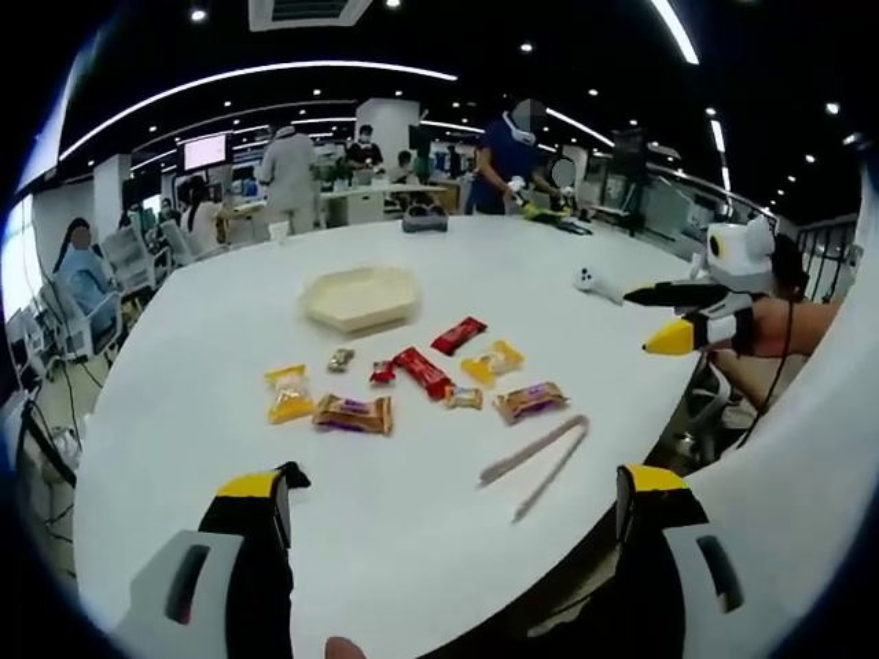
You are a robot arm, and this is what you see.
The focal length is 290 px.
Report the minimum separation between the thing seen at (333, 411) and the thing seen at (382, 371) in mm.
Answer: 37 mm
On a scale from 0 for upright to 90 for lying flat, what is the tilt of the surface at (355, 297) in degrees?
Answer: 88°
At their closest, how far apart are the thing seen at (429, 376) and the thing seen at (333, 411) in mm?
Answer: 45 mm
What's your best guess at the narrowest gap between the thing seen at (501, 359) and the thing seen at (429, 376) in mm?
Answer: 31 mm
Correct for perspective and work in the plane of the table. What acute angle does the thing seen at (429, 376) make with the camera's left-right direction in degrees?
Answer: 48°
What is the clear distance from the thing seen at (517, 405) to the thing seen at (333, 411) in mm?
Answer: 113 mm
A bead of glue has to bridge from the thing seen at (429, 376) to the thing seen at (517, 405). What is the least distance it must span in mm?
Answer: 54 mm
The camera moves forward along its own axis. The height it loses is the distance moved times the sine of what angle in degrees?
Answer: 32°
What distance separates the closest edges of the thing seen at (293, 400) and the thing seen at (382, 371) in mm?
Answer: 72 mm
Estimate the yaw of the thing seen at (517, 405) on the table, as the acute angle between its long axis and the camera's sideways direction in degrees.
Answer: 21°
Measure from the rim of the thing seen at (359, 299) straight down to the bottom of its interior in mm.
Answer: 26 mm
